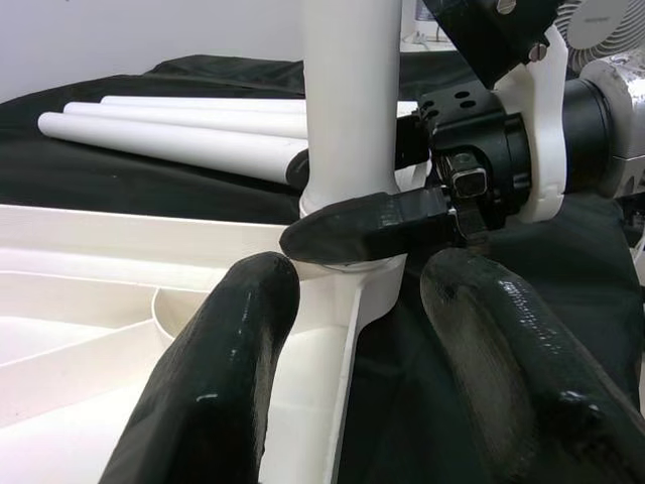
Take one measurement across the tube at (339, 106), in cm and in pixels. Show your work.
Real size ~ 3.3 cm
Edges: (306, 106), (396, 108)
Apparent size = sqrt((396 - 306)**2 + (108 - 106)**2) = 90 px
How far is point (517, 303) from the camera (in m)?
0.067
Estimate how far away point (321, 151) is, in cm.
15.7
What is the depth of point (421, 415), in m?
0.175
